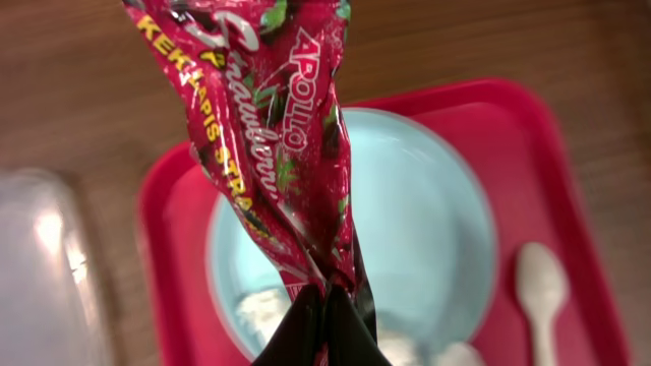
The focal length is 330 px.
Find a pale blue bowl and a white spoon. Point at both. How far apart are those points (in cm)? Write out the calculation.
Pale blue bowl: at (421, 212), depth ≈ 23.6 cm
White spoon: at (541, 280), depth ≈ 23.0 cm
Difference across the image ≈ 9.5 cm
Depth difference = 23.6 - 23.0 = 0.6 cm
Straight-line distance = sqrt(difference across the image^2 + depth difference^2) = sqrt(9.5^2 + 0.6^2) = 9.5 cm
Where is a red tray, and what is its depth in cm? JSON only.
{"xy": [482, 113], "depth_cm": 25.1}
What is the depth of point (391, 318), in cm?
22.6
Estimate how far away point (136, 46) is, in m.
0.245
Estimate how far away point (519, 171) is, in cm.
24.6
